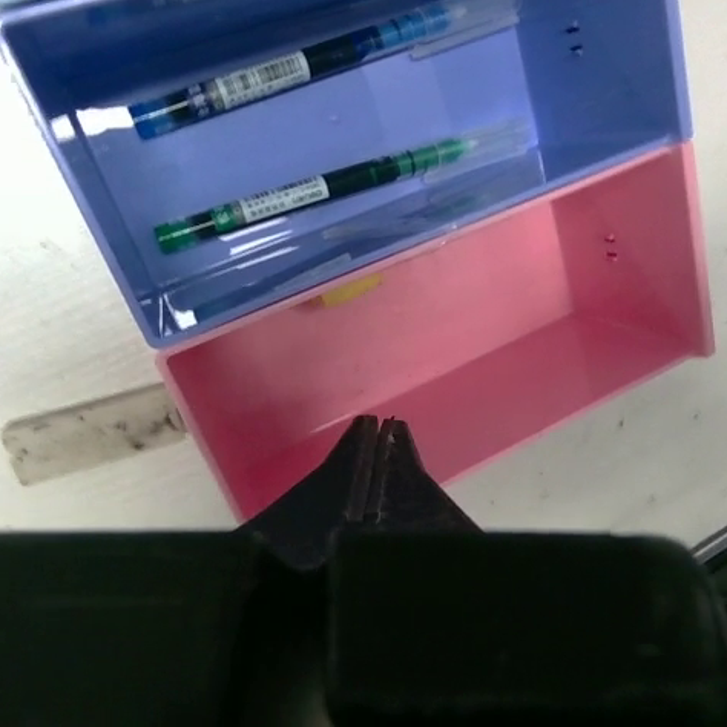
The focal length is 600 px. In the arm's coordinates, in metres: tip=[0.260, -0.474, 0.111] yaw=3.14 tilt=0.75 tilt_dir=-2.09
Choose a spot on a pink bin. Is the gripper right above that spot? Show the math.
Pink bin: at (511, 324)
Where the gripper would land: (294, 356)
Error right in the image ≈ 0.095 m
Error up in the image ≈ 0.005 m
Image right, in the arm's axes = (cos(yaw), sin(yaw)) = (cos(3.14), sin(3.14)) = (-1.000, 0.002)
Image up, in the arm's axes = (-sin(yaw), cos(yaw)) = (-0.002, -1.000)
Move = error right * image right + error up * image up = 0.095 * (-1.000, 0.002) + 0.005 * (-0.002, -1.000) = (-0.095, -0.005) m
Target = tip + move = (0.260, -0.474) + (-0.095, -0.005) = (0.165, -0.479) m
Distance to move = sqrt((-0.095)^2 + (-0.005)^2) = 0.095 m
Lined up (within 0.02 m)? 0.095 >= 0.02, so no
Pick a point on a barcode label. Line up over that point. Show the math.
Barcode label: at (258, 82)
Where the gripper would land: (294, 356)
Error right in the image ≈ -0.009 m
Error up in the image ≈ 0.094 m
Image right, in the arm's axes = (cos(yaw), sin(yaw)) = (cos(3.14), sin(3.14)) = (-1.000, 0.002)
Image up, in the arm's axes = (-sin(yaw), cos(yaw)) = (-0.002, -1.000)
Move = error right * image right + error up * image up = -0.009 * (-1.000, 0.002) + 0.094 * (-0.002, -1.000) = (0.009, -0.094) m
Target = tip + move = (0.260, -0.474) + (0.009, -0.094) = (0.269, -0.568) m
Distance to move = sqrt(0.009^2 + (-0.094)^2) = 0.094 m
Lined up to begin with (within 0.02 m)? 0.094 >= 0.02, so no
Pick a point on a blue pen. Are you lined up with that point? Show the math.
Blue pen: at (207, 98)
Where the gripper would land: (294, 356)
Error right in the image ≈ -0.025 m
Error up in the image ≈ 0.088 m
Image right, in the arm's axes = (cos(yaw), sin(yaw)) = (cos(3.14), sin(3.14)) = (-1.000, 0.002)
Image up, in the arm's axes = (-sin(yaw), cos(yaw)) = (-0.002, -1.000)
Move = error right * image right + error up * image up = -0.025 * (-1.000, 0.002) + 0.088 * (-0.002, -1.000) = (0.025, -0.088) m
Target = tip + move = (0.260, -0.474) + (0.025, -0.088) = (0.285, -0.562) m
Distance to move = sqrt(0.025^2 + (-0.088)^2) = 0.091 m
Lined up (within 0.02 m)? 0.091 >= 0.02, so no
